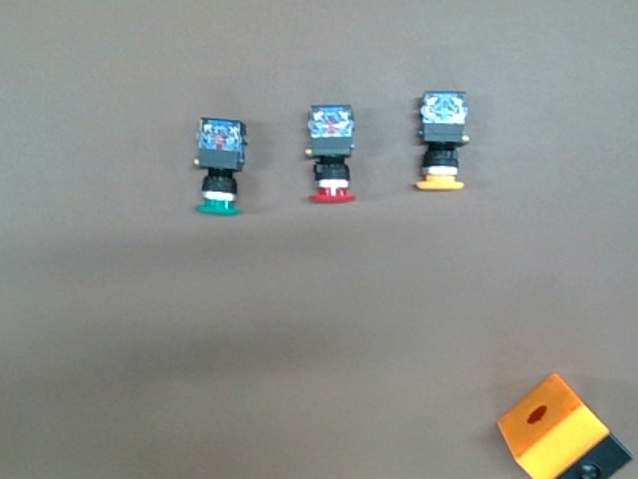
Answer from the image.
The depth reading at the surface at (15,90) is 0.527 meters.
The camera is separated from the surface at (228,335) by 0.540 meters.
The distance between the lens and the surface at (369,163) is 0.508 meters.
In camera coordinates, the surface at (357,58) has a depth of 0.497 meters.
